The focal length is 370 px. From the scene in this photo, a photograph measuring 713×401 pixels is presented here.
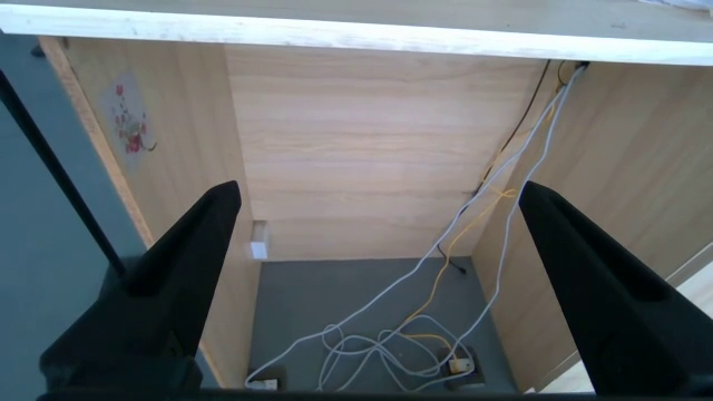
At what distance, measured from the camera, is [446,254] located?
50.98 inches

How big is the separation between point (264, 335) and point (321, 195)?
1.442ft

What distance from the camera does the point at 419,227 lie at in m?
1.189

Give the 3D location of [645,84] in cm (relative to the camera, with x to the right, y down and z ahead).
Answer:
(50.9, -23.5, 66.6)

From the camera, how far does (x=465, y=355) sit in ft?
3.630

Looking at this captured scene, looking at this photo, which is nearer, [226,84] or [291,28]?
[291,28]

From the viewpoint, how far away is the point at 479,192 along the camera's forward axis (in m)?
1.091

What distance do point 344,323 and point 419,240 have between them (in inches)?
14.01

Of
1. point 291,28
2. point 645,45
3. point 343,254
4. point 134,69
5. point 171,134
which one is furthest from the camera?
point 343,254

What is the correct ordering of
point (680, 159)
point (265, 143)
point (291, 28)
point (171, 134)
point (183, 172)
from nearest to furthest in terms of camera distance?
point (291, 28) → point (171, 134) → point (183, 172) → point (680, 159) → point (265, 143)

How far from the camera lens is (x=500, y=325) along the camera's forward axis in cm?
114.1

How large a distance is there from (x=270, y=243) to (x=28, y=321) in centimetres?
76.3

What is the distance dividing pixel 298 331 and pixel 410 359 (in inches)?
13.19

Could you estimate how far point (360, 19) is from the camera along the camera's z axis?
235mm

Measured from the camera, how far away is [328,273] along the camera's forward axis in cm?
123.6

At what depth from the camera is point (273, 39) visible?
0.768ft

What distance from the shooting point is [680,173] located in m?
0.613

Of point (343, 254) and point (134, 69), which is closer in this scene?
point (134, 69)

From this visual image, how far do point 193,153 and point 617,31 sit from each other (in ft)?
1.612

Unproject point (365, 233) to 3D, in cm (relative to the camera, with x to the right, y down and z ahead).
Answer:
(2.7, 5.8, 117.9)

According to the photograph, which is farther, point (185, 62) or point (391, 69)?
point (391, 69)

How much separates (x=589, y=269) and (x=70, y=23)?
0.289 meters

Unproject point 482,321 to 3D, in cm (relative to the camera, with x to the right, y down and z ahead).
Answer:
(38.9, 32.8, 117.4)
